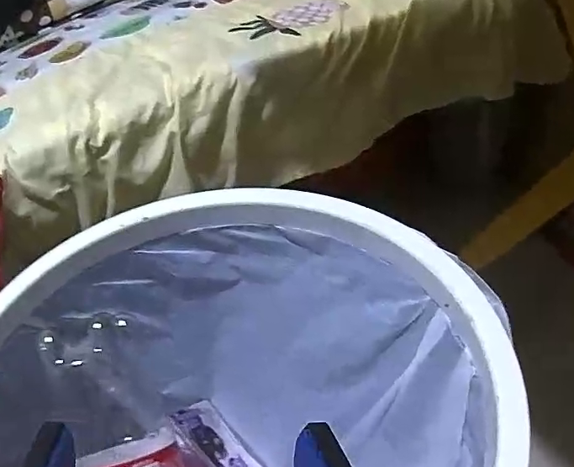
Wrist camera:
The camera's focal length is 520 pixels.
### Which is the closer of the two, the surface at (427, 317) or the surface at (420, 188)? Answer in JSON.
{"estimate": "surface at (427, 317)"}

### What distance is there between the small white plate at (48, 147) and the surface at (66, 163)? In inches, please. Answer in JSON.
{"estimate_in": null}

### Locate the bin and estimate the distance from the camera (inches). Answer in JSON.
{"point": [485, 339], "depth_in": 7.1}

